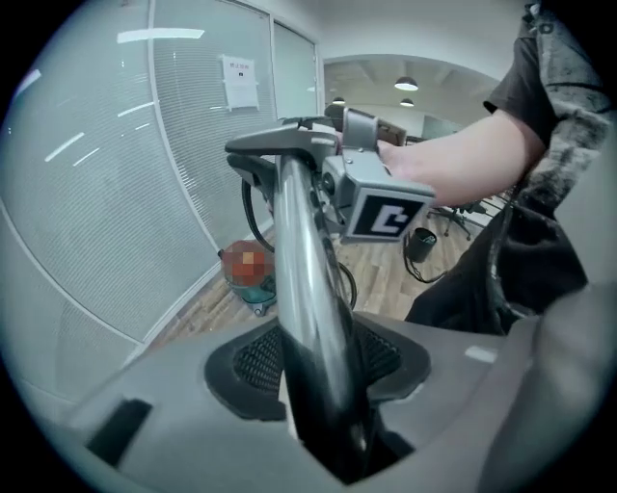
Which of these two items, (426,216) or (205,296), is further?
(426,216)

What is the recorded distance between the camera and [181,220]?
2.705 feet

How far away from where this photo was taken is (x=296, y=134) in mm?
119

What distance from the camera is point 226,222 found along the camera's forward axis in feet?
3.856

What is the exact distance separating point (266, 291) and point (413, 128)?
640.9 cm

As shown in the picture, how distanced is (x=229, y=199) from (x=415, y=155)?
134.3cm

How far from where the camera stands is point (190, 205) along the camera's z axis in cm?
84.6

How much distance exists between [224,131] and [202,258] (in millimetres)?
1051

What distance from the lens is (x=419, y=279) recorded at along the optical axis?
3.479 feet

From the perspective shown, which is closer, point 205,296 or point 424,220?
point 205,296

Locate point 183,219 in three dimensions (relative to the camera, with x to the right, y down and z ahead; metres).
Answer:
(-0.925, -0.181, 0.832)

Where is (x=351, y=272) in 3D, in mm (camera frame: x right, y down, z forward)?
(318, 232, 1180)

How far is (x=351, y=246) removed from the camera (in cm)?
140.5

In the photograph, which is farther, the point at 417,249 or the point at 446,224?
the point at 446,224

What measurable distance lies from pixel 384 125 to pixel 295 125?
102 mm

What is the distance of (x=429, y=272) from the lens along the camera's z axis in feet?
3.632

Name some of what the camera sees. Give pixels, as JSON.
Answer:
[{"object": "wand", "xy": [303, 259]}]

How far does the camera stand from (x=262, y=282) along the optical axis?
2.597 ft
